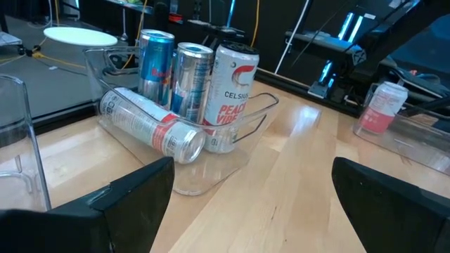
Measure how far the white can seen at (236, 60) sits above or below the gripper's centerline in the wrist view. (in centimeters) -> 3.9 cm up.
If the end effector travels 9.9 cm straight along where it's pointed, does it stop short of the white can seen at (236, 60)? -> Yes.
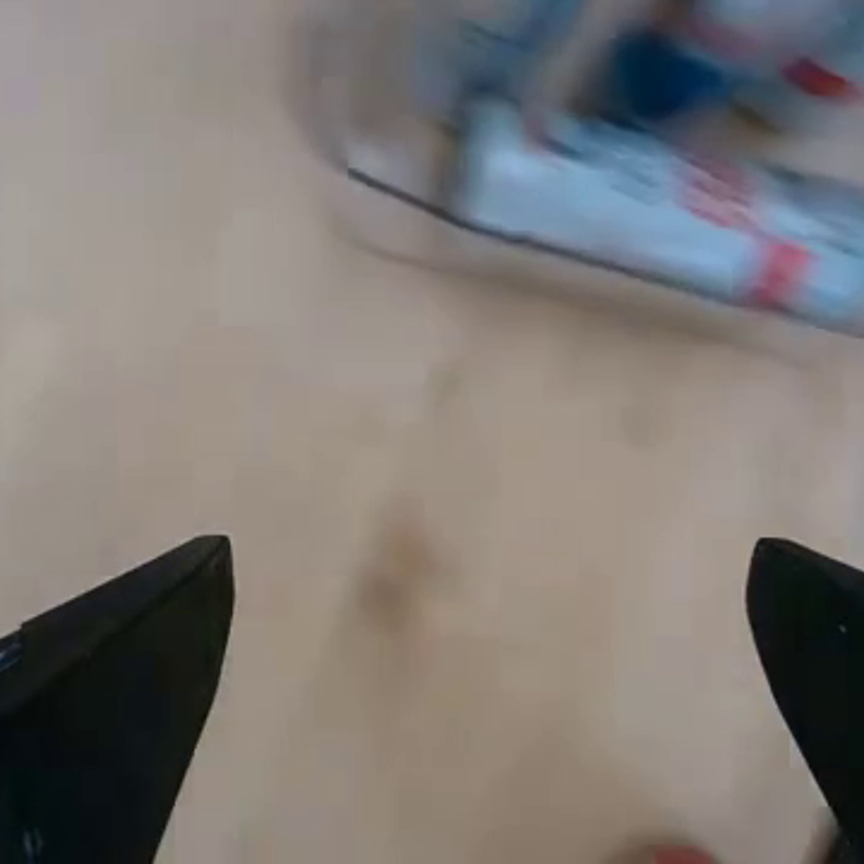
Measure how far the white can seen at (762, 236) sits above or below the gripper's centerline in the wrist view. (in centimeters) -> 3.0 cm up.
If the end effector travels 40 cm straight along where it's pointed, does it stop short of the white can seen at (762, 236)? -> No.
